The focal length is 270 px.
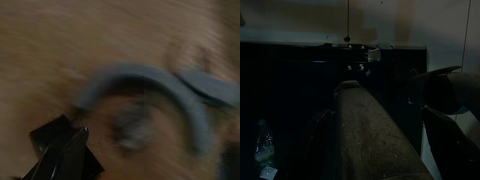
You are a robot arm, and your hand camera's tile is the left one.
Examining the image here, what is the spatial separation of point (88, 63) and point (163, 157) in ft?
0.201

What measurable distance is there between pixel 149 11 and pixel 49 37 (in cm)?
6.0

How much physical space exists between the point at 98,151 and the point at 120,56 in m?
0.052

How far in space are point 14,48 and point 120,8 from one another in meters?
0.063

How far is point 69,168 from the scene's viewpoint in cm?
8.5

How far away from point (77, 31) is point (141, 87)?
1.94 inches

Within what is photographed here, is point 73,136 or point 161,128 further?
point 161,128

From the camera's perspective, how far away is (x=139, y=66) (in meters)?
0.135

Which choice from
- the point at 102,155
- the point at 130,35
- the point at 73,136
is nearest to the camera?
the point at 73,136

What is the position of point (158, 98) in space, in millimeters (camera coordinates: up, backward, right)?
(-4, -136, 20)

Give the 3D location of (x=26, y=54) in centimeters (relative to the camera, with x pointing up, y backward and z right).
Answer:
(1.8, -14.6, -4.8)

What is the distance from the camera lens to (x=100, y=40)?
0.494ft

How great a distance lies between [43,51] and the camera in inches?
5.77

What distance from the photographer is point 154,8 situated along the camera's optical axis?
164 mm

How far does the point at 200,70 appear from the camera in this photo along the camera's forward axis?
0.145 m

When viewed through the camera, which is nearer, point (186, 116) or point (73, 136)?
point (73, 136)

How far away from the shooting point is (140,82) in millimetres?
136

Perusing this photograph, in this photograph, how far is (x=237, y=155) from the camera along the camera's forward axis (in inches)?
4.85

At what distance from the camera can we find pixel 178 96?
0.422 ft

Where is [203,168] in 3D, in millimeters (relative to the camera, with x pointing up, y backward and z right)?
(-36, -120, 38)

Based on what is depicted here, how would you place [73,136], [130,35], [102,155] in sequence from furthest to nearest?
[130,35], [102,155], [73,136]

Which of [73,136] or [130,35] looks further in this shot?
[130,35]

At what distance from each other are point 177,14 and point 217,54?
3.5 centimetres
